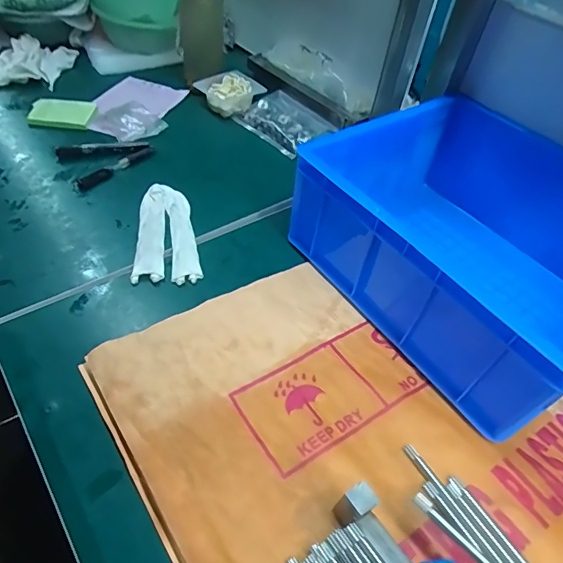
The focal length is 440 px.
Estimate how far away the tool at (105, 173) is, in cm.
63.6
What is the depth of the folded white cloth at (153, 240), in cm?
54.8
